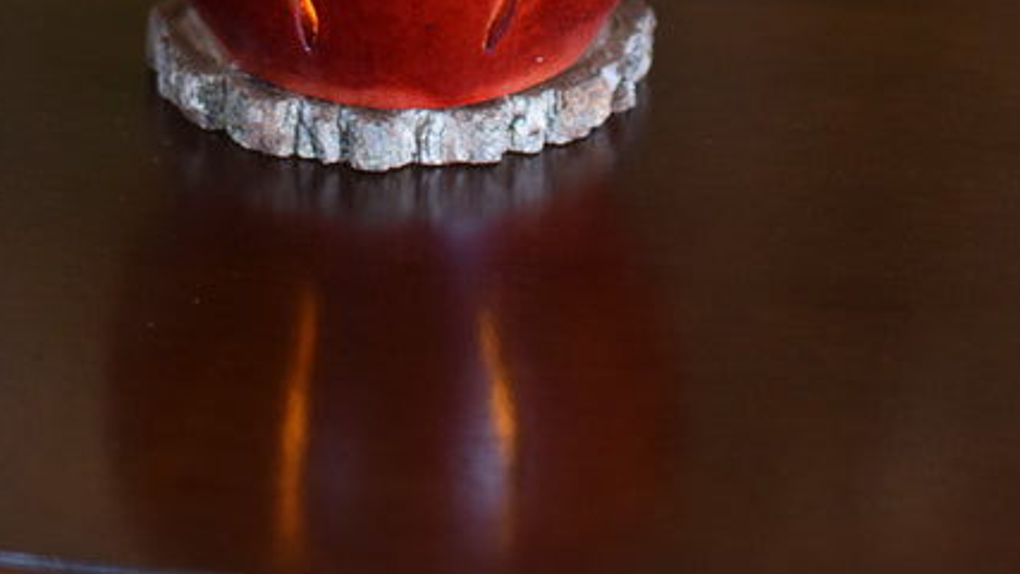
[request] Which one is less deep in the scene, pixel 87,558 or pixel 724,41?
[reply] Pixel 87,558
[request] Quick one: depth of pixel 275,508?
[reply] Roughly 903 millimetres
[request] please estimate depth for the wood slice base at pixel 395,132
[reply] Roughly 1018 millimetres
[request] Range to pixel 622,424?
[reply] Roughly 929 millimetres
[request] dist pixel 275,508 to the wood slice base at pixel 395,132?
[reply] Roughly 136 millimetres
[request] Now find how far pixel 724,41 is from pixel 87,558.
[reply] Roughly 265 millimetres
